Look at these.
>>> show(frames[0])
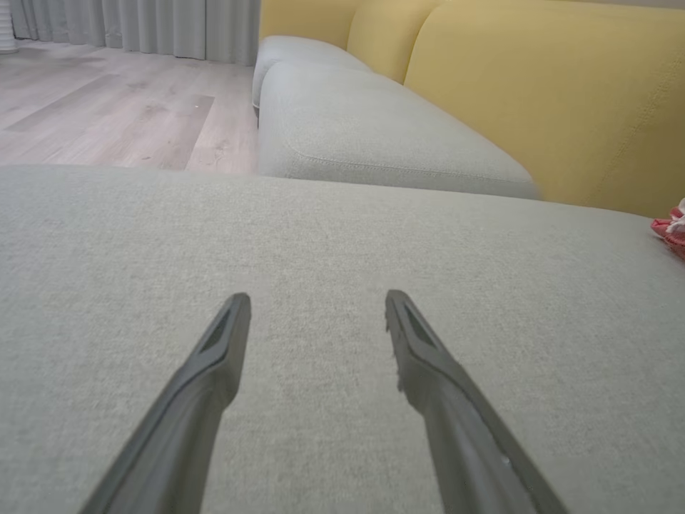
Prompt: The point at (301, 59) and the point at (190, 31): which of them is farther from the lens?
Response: point at (190, 31)

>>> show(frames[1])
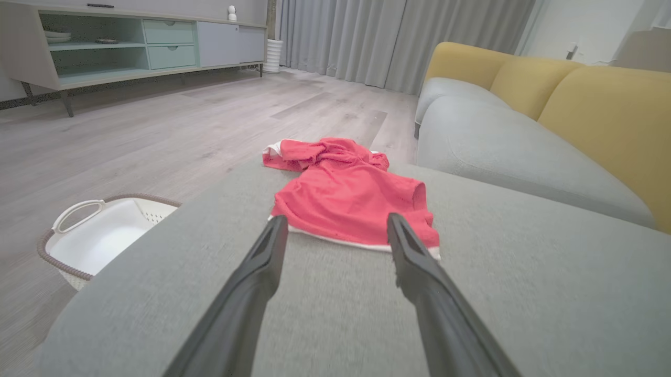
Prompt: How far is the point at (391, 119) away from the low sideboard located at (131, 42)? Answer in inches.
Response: 76.1

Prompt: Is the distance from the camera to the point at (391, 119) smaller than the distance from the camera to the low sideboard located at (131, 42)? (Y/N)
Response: N

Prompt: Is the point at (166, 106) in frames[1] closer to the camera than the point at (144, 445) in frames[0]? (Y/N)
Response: N

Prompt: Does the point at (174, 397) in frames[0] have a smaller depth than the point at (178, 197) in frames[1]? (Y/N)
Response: Y

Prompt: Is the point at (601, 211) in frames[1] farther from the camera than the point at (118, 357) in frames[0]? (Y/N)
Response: Y

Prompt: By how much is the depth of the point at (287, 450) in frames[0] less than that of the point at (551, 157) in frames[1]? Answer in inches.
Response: 21.8

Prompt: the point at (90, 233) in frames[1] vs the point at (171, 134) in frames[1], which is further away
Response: point at (171, 134) in frames[1]

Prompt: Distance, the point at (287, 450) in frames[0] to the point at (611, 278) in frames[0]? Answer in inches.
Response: 13.7

